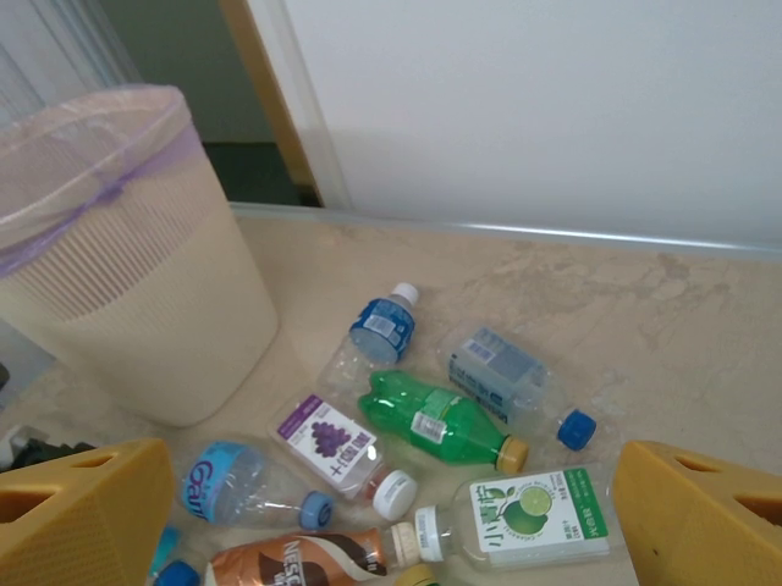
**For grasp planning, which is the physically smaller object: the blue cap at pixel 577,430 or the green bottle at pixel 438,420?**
blue cap

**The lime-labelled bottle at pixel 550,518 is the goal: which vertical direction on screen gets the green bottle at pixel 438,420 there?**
down

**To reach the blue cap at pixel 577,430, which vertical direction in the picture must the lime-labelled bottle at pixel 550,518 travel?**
up

